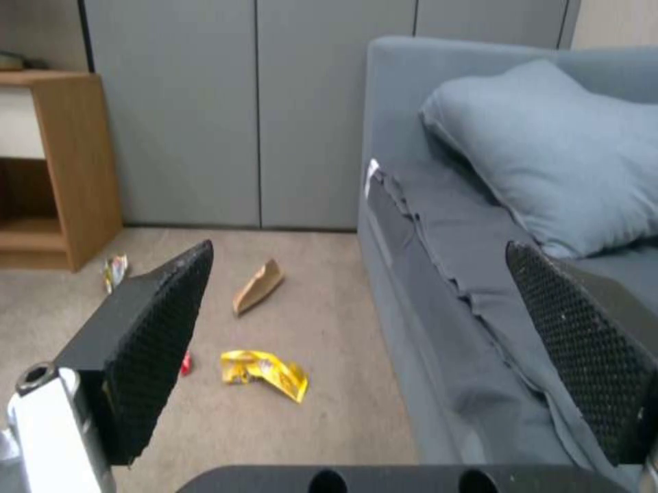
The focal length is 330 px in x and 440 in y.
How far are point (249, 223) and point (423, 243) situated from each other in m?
0.963

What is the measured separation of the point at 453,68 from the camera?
1.105m

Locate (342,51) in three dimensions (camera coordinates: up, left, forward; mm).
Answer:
(526, -40, 1192)

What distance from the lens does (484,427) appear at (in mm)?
315

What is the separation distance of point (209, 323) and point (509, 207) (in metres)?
0.747

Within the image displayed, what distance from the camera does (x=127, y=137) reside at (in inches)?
47.86

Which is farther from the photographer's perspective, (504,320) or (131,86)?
(131,86)

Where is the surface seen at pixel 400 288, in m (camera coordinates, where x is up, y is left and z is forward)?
(-0.057, -0.125, 0.601)

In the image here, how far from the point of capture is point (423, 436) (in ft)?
1.844

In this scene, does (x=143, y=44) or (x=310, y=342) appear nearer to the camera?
(x=310, y=342)

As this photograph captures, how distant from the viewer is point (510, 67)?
3.709 feet

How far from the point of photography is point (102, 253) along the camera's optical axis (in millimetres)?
1134

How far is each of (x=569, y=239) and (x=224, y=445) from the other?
26.33 inches

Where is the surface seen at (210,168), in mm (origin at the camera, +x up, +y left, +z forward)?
(227, 469, 1292)

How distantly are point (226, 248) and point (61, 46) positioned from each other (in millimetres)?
726

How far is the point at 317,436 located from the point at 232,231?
856 millimetres

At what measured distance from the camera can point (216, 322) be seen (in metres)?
0.884

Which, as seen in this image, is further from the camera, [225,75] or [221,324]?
[225,75]

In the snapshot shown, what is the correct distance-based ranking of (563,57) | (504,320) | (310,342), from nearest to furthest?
(504,320)
(310,342)
(563,57)

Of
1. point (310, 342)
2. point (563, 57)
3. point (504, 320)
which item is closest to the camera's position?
point (504, 320)

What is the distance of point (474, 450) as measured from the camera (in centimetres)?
34.6

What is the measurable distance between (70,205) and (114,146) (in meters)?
0.289

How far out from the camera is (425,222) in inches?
23.95
